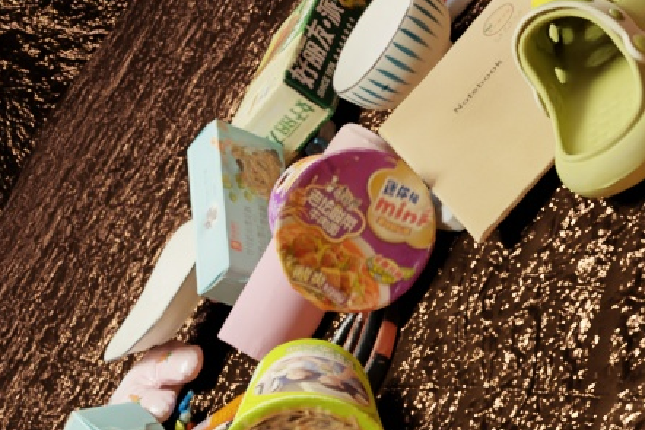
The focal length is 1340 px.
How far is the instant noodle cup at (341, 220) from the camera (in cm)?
93.1
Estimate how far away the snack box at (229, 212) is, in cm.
117.9
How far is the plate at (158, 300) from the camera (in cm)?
125.8
